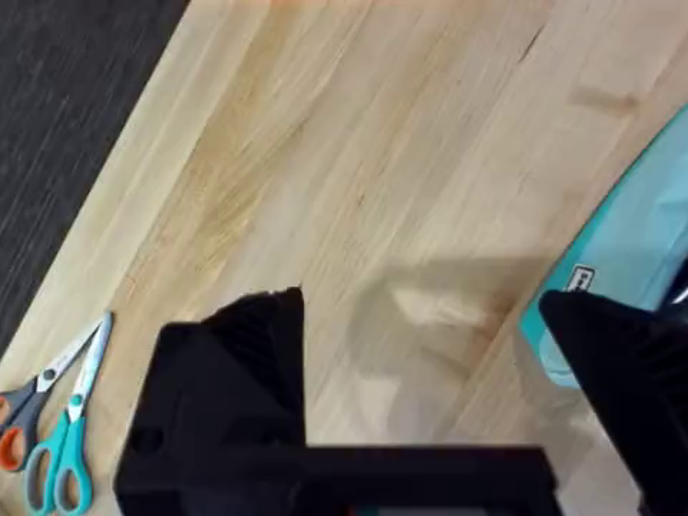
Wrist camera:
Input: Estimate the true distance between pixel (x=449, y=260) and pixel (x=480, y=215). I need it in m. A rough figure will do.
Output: 0.04 m
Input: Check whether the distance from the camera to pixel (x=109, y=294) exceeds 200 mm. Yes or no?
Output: yes
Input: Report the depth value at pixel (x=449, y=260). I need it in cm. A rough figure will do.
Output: 42 cm
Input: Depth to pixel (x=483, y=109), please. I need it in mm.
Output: 421 mm
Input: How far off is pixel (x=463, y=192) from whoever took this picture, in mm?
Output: 418 mm
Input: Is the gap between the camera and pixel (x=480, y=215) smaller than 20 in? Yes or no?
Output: yes
